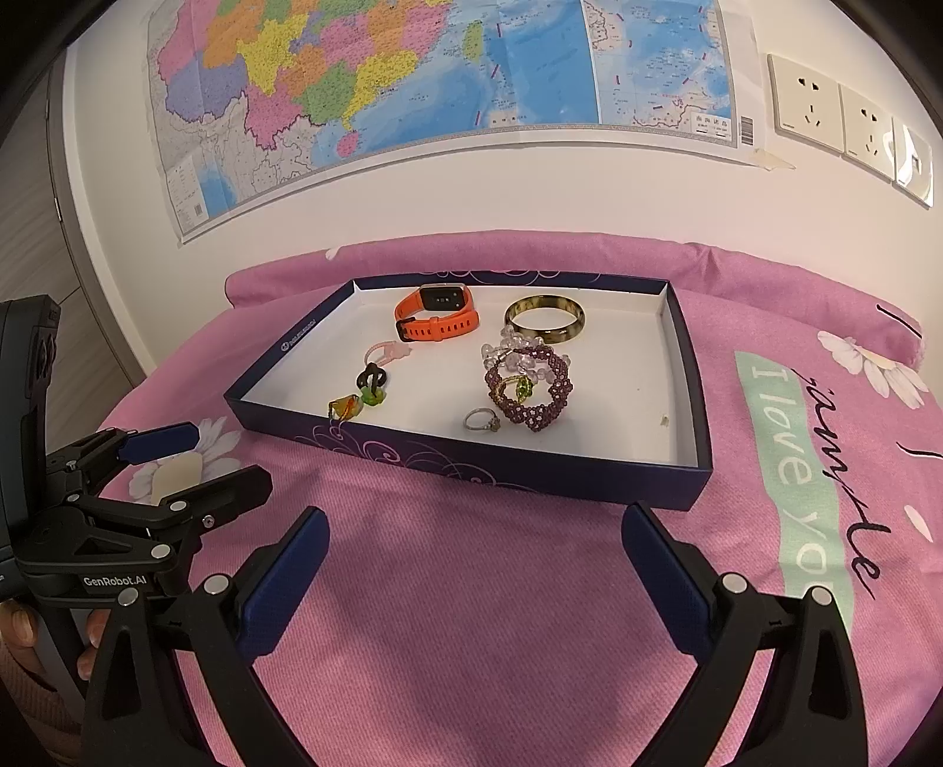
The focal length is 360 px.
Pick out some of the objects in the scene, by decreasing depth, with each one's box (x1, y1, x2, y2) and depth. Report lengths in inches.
- orange smart watch: [394, 284, 479, 342]; 11.6 in
- pink hair tie: [364, 340, 411, 367]; 10.5 in
- brown bangle: [505, 295, 585, 344]; 9.6 in
- purple beaded bracelet: [484, 345, 573, 432]; 7.6 in
- dark blue box: [225, 272, 713, 511]; 7.2 in

